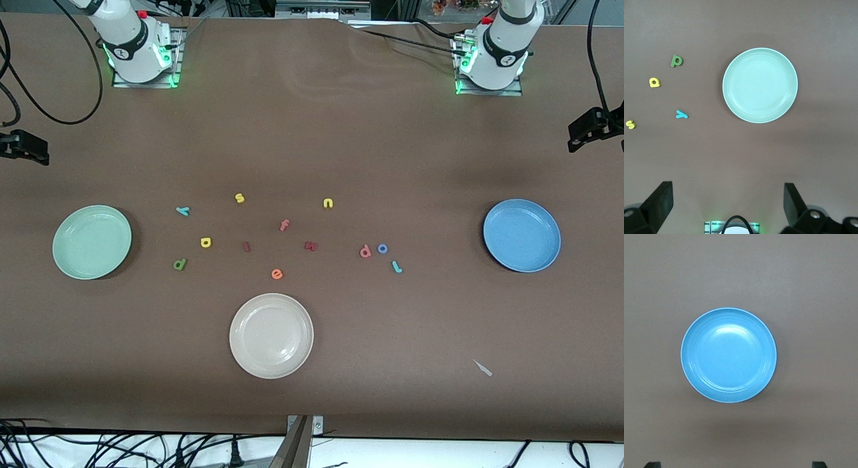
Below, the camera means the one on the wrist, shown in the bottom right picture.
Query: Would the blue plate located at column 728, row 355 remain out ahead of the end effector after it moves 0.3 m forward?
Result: Yep
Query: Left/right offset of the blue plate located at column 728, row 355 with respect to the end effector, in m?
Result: Left by 0.044 m
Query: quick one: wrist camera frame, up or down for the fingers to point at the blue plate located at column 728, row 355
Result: Up
